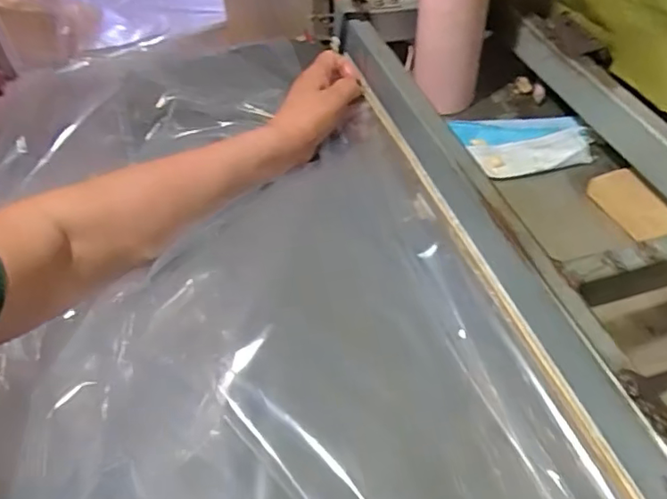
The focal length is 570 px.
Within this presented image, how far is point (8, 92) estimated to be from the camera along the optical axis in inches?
81.05

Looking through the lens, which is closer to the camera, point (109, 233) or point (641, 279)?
point (641, 279)

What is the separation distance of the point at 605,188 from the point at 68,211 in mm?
457

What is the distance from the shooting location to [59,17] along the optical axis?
2247 millimetres

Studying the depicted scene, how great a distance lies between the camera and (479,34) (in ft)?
1.845

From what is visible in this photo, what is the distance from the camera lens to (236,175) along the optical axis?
0.510m

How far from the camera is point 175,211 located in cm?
47.8

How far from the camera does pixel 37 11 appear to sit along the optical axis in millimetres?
2379

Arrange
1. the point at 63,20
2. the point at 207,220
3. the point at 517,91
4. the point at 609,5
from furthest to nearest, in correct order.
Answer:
the point at 63,20, the point at 517,91, the point at 609,5, the point at 207,220

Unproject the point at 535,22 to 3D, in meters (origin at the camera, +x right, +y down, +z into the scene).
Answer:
(0.212, -0.238, 0.601)

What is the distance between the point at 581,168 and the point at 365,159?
8.35 inches

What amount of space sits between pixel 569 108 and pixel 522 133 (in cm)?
6.6

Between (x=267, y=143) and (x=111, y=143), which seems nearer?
(x=267, y=143)

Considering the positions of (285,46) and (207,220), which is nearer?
(207,220)

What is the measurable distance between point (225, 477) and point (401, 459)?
0.360 feet

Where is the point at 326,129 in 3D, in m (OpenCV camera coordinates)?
(-0.006, -0.114, 0.542)

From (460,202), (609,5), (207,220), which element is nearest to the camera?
(460,202)

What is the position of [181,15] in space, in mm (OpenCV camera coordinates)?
(-626, -964, 2357)

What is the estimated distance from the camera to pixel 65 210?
1.370ft

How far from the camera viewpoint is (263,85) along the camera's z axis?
0.601 meters

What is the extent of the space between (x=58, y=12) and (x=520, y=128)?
2232 mm

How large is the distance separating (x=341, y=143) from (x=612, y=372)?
1.102 feet

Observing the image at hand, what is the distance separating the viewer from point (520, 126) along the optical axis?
59.8 cm
